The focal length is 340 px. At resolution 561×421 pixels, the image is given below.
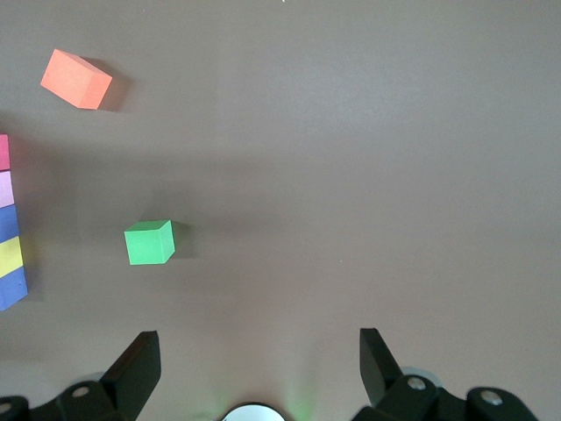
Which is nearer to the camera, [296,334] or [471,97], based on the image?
[471,97]

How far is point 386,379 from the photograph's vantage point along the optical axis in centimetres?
11.3

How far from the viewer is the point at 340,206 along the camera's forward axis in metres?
0.612

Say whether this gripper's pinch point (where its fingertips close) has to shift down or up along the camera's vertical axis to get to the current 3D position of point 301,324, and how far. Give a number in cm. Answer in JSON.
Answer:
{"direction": "down", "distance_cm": 16.5}

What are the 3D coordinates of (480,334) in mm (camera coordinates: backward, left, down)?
(-681, -402, 248)

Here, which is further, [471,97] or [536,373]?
[536,373]

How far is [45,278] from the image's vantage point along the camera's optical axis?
0.647 metres

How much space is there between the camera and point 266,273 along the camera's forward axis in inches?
25.37

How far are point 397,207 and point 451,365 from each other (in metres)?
0.368

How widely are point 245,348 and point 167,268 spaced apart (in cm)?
22.7

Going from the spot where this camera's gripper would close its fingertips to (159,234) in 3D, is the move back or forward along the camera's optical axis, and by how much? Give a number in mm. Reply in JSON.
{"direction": "forward", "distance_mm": 399}

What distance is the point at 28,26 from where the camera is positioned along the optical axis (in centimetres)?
53.6

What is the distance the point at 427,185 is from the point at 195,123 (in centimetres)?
41.9

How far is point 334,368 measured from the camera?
2.299ft

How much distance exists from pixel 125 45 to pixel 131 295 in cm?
44.8

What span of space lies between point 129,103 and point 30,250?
34.2 cm

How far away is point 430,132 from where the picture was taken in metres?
0.579

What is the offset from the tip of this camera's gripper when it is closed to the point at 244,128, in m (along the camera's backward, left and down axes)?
(-0.412, 0.054, -0.202)

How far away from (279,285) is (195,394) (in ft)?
1.026

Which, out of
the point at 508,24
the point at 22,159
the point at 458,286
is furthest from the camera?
the point at 458,286

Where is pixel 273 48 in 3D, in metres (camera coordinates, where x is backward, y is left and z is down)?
(-0.544, 0.015, -0.263)

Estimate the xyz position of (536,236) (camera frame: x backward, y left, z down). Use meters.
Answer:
(-0.627, -0.473, 0.045)

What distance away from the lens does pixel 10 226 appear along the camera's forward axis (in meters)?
0.603

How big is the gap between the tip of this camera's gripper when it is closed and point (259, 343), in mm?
561

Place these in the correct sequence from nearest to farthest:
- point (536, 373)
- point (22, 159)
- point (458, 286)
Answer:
1. point (22, 159)
2. point (458, 286)
3. point (536, 373)

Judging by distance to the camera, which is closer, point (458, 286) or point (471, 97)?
point (471, 97)

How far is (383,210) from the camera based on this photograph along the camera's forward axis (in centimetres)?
61.4
